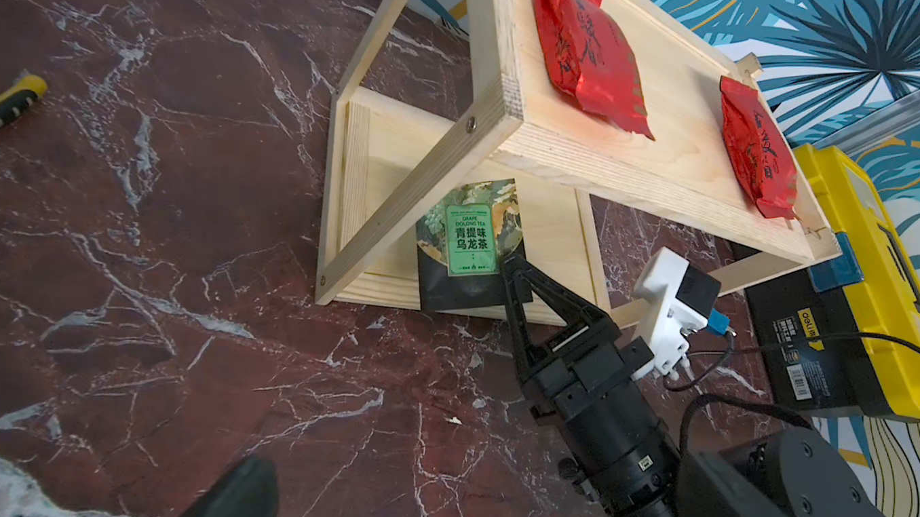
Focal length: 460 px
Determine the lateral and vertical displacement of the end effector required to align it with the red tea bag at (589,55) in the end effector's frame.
It's 5.5 cm to the right and 5.2 cm up in the gripper's frame.
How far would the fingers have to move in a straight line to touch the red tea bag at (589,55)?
Looks like 18.5 cm.
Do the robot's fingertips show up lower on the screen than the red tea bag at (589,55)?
Yes.
